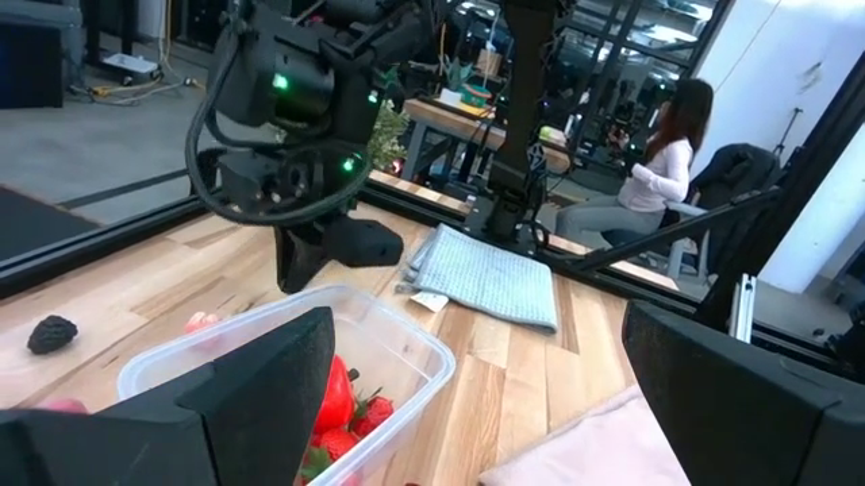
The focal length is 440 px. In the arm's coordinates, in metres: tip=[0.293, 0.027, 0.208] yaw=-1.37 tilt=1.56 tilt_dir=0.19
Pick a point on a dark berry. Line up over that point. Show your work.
Dark berry: at (56, 331)
Going straight down, the gripper lands: below the image
Gap right in the image ≈ -0.231 m
Gap up in the image ≈ 0.168 m
Image right, in the arm's axes = (cos(yaw), sin(yaw)) = (cos(-1.37), sin(-1.37)) = (0.199, -0.980)
Image up, in the arm's axes = (-sin(yaw), cos(yaw)) = (0.980, 0.199)
Move = gap right × image right + gap up × image up = -0.231 × (0.199, -0.980) + 0.168 × (0.980, 0.199) = (0.119, 0.260) m
Target = tip + move = (0.293, 0.027) + (0.119, 0.260) = (0.412, 0.287) m
Distance to move = √(0.119² + 0.260²) = 0.286 m
Lined up already (within 0.02 m)? 0.286 ≥ 0.02, so no
